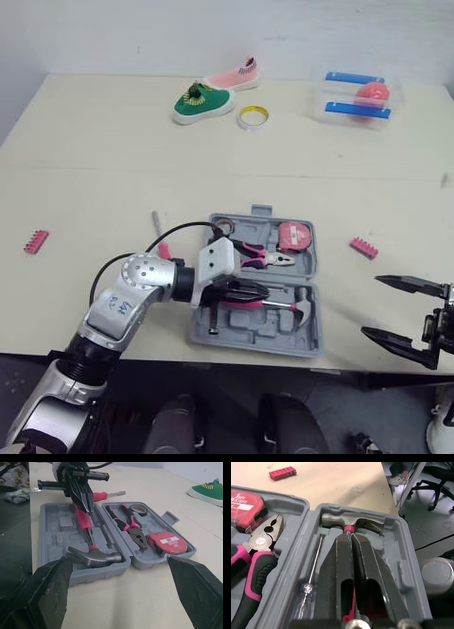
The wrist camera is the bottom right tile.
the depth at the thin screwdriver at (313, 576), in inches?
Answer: about 4.9 inches
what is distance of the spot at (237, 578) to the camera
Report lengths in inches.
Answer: about 5.0 inches
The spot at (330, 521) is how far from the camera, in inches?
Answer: about 6.7 inches
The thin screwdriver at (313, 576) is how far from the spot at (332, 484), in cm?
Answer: about 23.4 centimetres
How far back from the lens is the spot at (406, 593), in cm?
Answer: about 12.8 centimetres
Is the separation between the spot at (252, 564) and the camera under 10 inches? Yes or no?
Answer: yes
